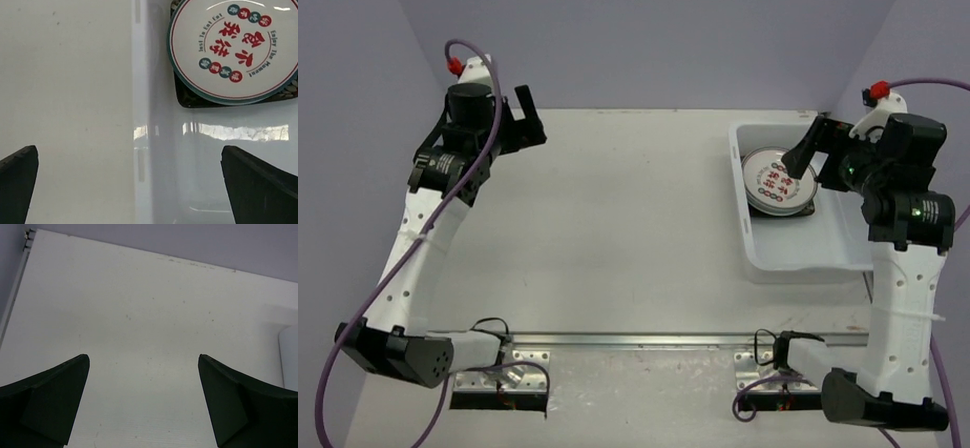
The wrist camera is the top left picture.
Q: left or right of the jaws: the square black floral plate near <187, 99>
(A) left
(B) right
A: B
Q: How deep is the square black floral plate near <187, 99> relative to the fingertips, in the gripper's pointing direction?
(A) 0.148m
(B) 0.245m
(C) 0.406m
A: B
